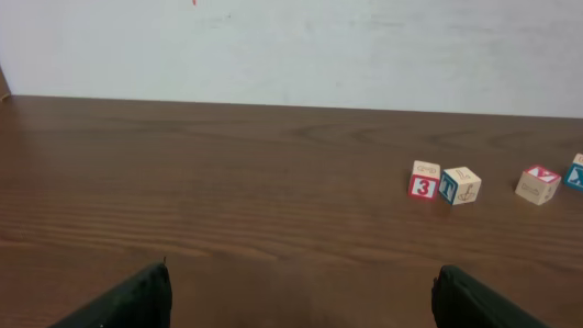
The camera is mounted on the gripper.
What's the camera depth reading for the spot at pixel (363, 38) (cm)? Round it.

55

What's the camera depth reading for the spot at pixel (170, 95) (cm)? Round it.

63

What's the camera depth reading for the spot at pixel (406, 112) (cm)? Round it.

60

What's the camera depth reading for the spot at pixel (540, 44) (cm)? Round it.

53

